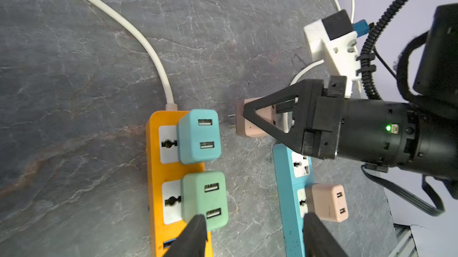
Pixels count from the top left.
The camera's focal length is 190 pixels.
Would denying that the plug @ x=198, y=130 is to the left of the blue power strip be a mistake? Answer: yes
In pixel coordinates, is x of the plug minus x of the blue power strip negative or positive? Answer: negative
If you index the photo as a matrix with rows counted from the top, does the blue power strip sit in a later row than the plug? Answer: yes
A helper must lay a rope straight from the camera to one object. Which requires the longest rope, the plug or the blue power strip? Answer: the blue power strip
